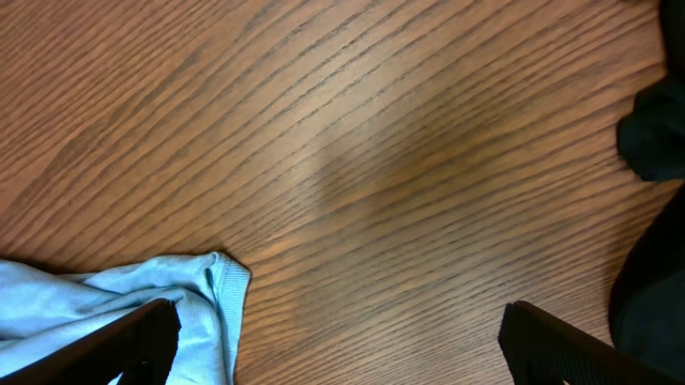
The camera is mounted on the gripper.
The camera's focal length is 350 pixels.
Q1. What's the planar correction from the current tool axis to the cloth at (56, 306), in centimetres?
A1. 18.5 cm left; 9.0 cm down.

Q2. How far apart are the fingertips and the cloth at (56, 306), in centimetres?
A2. Around 22.9 cm.

